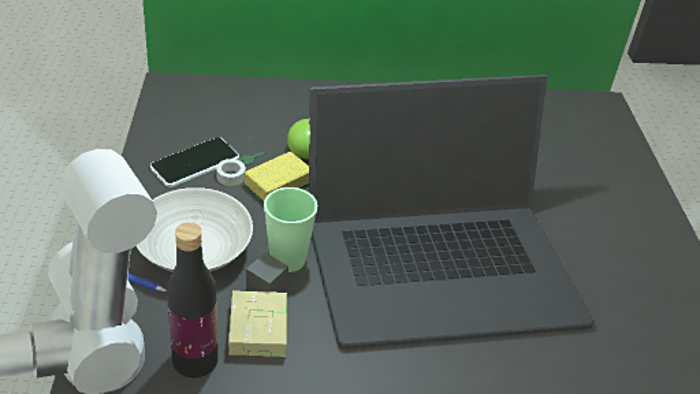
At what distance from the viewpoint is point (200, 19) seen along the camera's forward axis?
5.148 ft

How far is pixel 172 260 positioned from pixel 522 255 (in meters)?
0.517

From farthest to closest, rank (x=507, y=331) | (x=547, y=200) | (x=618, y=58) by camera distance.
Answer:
(x=618, y=58), (x=547, y=200), (x=507, y=331)

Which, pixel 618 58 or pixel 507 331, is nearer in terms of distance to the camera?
pixel 507 331

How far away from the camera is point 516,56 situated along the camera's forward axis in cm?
165.6

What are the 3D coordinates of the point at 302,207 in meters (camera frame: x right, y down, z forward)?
(-0.069, 0.015, 1.181)

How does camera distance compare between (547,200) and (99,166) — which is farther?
(547,200)

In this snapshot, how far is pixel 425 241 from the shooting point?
1251 mm

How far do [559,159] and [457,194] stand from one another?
0.260m

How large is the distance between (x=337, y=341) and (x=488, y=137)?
396 millimetres

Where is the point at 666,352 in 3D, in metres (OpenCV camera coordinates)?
(0.416, 0.205, 1.153)

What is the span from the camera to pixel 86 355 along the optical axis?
87.8 cm

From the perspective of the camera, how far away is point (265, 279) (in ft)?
3.678

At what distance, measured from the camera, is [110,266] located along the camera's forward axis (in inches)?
34.66

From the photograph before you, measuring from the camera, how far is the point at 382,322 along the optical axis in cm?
112.5

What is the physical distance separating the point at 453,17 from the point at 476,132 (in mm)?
419

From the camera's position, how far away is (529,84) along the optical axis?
1239 mm
